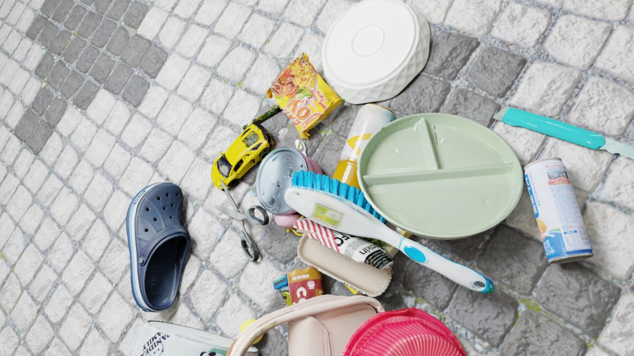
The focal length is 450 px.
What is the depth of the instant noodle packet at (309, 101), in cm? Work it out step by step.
Edge pixels: (283, 69), (324, 119)
True size parallel to the image plane ≈ 11.7 cm
Size in the image = sqrt((324 - 283)^2 + (119 - 69)^2) = 65 px
Distance from the camera = focal length * true size / size in the image = 450 * 11.7 / 65 = 81.0 cm
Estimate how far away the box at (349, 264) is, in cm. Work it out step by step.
Edge pixels: (293, 226), (391, 275)
True size parallel to the image plane ≈ 16.5 cm
Size in the image = sqrt((391 - 293)^2 + (275 - 226)^2) = 110 px
Distance from the camera = focal length * true size / size in the image = 450 * 16.5 / 110 = 67.5 cm
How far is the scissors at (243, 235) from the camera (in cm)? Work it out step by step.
Edge pixels: (220, 180), (255, 261)
True size parallel to the image plane ≈ 16.1 cm
Size in the image = sqrt((255 - 220)^2 + (261 - 180)^2) = 88 px
Distance from the camera = focal length * true size / size in the image = 450 * 16.1 / 88 = 82.3 cm
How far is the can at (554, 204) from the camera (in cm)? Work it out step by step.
Edge pixels: (542, 159), (571, 261)
True size parallel to the image plane ≈ 14.2 cm
Size in the image = sqrt((571 - 542)^2 + (261 - 159)^2) = 106 px
Distance from the camera = focal length * true size / size in the image = 450 * 14.2 / 106 = 60.3 cm
